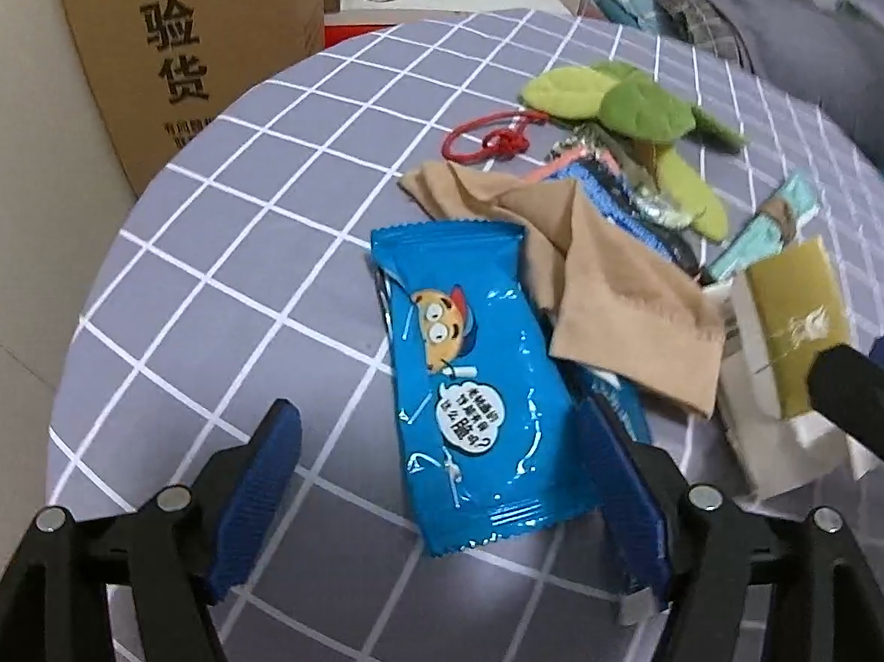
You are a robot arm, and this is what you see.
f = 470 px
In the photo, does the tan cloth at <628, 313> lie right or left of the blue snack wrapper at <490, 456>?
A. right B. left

A. right

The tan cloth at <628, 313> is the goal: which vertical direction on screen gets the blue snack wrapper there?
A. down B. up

B. up

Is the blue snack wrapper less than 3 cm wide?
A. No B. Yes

A. No

